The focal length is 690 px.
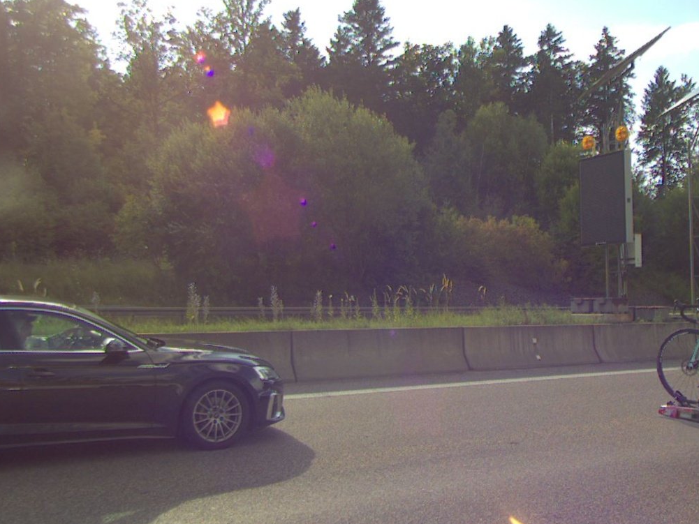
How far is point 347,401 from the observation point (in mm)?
8712

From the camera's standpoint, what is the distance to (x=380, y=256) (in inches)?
1552

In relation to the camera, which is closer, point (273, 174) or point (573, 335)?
point (573, 335)

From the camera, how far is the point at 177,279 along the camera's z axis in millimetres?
33781

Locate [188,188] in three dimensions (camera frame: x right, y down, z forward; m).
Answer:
(-7.43, -3.25, 32.17)

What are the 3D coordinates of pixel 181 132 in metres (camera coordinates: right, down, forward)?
(-8.35, -6.20, 34.68)

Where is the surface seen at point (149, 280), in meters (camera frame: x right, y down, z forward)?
(-9.57, 0.89, 33.22)

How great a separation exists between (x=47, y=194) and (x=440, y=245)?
26.1 m

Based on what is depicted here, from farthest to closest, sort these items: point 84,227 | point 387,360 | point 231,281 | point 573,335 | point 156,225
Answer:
point 84,227 → point 231,281 → point 156,225 → point 573,335 → point 387,360

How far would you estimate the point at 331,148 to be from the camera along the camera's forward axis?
34.3 meters

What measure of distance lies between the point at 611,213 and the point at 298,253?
22.3m

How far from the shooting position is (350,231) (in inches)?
1491

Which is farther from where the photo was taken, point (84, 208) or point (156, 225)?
point (84, 208)

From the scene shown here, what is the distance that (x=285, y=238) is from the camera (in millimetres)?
34803

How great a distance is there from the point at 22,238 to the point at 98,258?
177 inches

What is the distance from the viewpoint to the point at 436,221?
145ft

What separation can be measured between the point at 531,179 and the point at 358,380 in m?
51.8

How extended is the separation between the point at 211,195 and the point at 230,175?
121cm

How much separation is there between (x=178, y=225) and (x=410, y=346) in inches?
886

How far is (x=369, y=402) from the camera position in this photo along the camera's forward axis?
864 cm

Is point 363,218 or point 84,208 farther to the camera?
point 84,208

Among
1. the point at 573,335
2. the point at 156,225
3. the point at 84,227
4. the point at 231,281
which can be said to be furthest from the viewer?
the point at 84,227

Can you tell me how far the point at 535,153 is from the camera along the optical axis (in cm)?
6797
